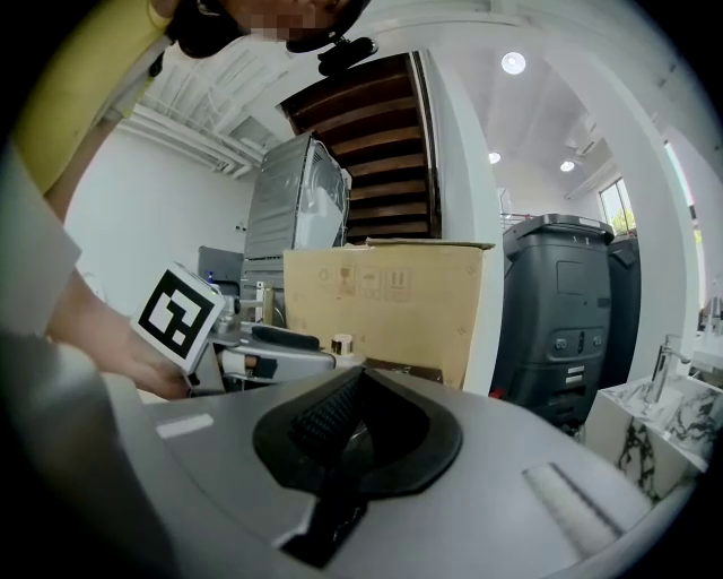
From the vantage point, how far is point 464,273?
0.30 metres

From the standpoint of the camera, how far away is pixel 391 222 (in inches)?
86.26

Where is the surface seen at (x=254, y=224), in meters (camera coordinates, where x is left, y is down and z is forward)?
(0.719, -0.404, 0.976)

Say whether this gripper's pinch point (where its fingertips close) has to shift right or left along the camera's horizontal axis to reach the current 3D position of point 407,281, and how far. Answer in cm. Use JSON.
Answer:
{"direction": "right", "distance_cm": 9.4}

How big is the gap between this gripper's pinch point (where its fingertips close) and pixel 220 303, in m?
0.11

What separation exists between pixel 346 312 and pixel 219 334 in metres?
0.29

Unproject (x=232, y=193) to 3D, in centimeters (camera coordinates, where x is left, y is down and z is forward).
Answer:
(197.2, -137.5, 199.5)

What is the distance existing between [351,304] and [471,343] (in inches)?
11.02

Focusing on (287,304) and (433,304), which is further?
(287,304)

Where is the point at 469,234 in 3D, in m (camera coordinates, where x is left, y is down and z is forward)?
(-0.385, -0.189, 0.557)

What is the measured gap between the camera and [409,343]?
356 mm

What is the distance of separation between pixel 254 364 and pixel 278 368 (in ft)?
0.07

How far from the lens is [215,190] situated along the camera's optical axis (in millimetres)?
1757

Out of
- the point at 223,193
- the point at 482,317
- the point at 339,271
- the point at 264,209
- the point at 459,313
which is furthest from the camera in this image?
the point at 223,193

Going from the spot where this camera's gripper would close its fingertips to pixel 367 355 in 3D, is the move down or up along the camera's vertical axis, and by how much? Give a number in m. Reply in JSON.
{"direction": "down", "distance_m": 0.114}

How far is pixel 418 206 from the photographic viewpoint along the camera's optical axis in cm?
185.2

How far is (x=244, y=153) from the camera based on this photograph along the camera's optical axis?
1.60 meters

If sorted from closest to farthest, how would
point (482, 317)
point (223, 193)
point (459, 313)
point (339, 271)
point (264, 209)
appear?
point (459, 313)
point (339, 271)
point (482, 317)
point (264, 209)
point (223, 193)

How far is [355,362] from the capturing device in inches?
8.36

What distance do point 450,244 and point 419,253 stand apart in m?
0.06

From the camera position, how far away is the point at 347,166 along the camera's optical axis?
169.8 centimetres

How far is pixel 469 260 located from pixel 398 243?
0.14 m

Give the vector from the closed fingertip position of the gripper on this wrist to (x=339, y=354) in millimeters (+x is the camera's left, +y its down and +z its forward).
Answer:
(26, 37, 108)

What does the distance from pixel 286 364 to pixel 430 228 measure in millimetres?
2209

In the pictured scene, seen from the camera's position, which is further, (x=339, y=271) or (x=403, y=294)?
(x=339, y=271)

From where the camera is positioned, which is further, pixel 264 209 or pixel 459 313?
pixel 264 209

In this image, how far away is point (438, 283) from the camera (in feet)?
1.05
